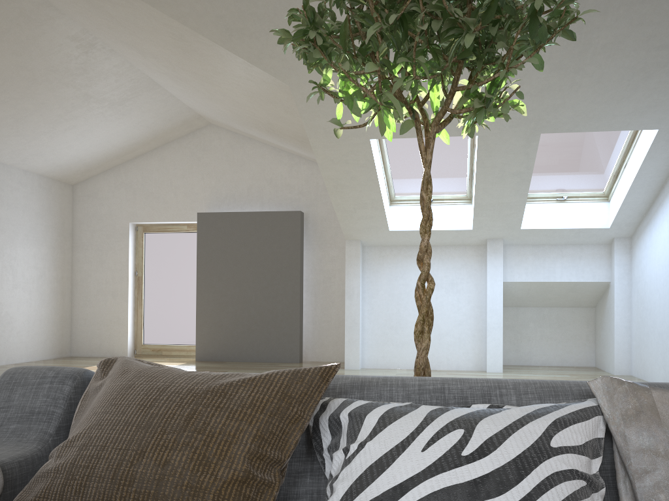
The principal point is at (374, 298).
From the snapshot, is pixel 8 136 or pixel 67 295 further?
pixel 67 295

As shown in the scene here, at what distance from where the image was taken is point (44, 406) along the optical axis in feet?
4.08

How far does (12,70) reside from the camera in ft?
20.3

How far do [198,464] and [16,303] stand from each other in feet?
28.4

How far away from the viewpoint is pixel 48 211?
8.82 meters

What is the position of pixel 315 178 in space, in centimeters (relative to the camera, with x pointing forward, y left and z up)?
(883, 90, 183)

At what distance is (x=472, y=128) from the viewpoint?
70.4 inches

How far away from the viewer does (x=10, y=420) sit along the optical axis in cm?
123

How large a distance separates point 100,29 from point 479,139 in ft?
12.9

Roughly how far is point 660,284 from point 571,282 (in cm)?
136

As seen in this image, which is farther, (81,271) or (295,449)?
(81,271)

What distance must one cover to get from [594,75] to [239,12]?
9.44 feet

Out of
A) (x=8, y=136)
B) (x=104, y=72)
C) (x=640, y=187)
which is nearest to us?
(x=640, y=187)

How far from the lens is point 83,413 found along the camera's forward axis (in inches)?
46.1

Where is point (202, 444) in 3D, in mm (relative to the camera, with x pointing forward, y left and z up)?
(968, 287, -244)

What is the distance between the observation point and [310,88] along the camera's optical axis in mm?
5098

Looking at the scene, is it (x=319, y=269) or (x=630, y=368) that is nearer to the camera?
(x=630, y=368)

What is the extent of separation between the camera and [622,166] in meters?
6.45

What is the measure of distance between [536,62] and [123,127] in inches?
316

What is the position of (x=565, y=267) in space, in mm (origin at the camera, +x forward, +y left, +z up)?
(7478, -2461, 397)

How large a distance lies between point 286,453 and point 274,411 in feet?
0.25

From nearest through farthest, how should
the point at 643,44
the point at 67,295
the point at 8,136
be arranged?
the point at 643,44, the point at 8,136, the point at 67,295

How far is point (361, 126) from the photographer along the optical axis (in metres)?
1.76
